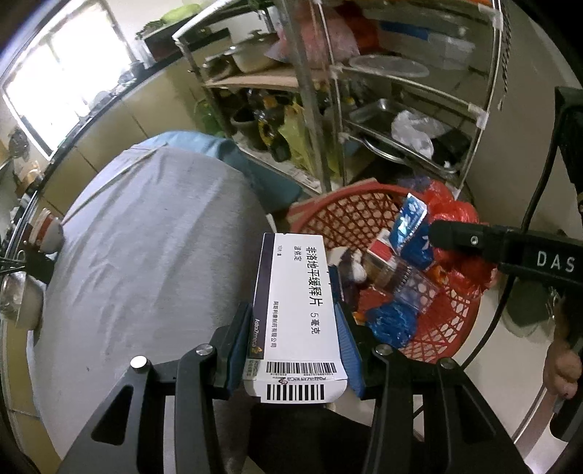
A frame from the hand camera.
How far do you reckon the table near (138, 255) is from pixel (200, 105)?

146.2cm

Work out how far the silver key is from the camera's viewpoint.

no silver key in view

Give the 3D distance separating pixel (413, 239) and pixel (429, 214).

9.9cm

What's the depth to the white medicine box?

11.4cm

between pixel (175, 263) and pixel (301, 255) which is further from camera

pixel (175, 263)

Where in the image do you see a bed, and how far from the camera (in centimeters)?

not found

